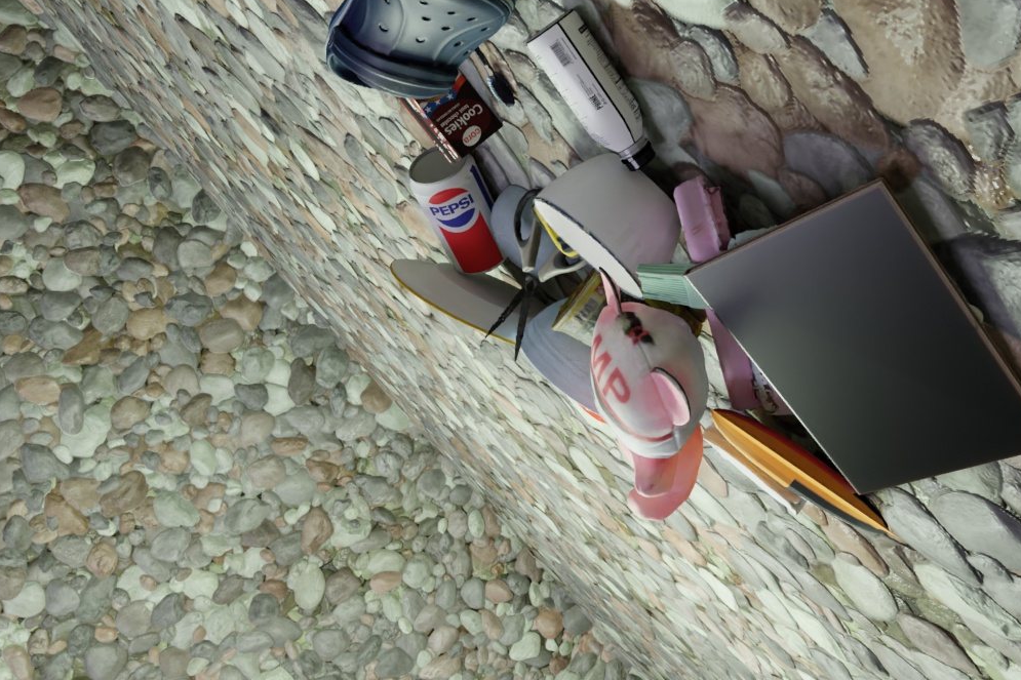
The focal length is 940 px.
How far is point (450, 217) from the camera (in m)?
0.953
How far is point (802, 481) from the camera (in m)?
0.771
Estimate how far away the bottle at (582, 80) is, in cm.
65.7
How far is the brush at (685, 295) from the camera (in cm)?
59.3
